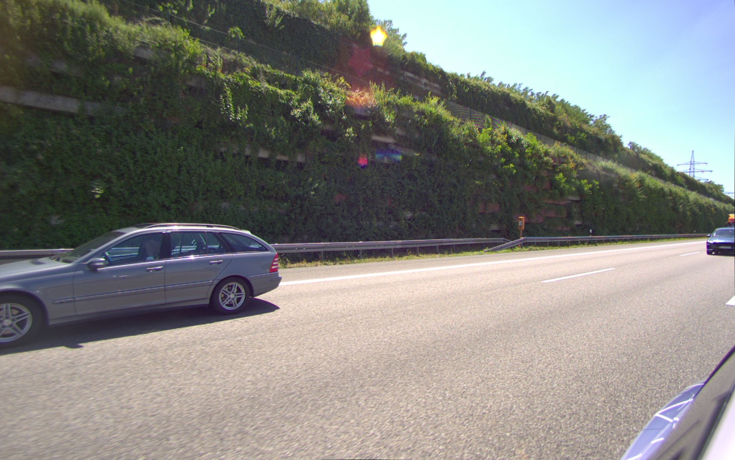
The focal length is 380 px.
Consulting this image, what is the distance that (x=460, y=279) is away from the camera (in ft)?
34.1

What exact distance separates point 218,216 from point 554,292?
39.1ft

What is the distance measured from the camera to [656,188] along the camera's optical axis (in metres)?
59.5

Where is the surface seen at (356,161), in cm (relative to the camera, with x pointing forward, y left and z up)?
(2004, 34, 324)

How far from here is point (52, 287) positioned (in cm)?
474

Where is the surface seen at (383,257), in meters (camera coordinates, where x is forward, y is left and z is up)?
(16.64, -0.94, -1.34)

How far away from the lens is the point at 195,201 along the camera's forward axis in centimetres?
1446

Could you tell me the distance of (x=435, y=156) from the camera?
24821mm

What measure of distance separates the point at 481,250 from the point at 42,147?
19053 mm

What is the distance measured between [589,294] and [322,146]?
13845mm

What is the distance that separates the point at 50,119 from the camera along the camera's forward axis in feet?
40.0

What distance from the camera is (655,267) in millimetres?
13886

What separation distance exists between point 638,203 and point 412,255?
49.0 meters

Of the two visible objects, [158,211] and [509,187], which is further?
[509,187]

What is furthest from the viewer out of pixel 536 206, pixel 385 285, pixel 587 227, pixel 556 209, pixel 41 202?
pixel 587 227

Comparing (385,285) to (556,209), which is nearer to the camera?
(385,285)

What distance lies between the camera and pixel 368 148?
820 inches

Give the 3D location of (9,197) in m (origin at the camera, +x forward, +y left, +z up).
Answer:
(10.84, 10.08, 0.78)

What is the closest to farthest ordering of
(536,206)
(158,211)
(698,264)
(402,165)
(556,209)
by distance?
(158,211) → (698,264) → (402,165) → (536,206) → (556,209)

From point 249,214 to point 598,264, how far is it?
46.5ft

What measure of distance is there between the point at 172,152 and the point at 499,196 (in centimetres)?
2257

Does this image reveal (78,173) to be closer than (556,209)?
Yes

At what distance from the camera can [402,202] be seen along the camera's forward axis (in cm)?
2169
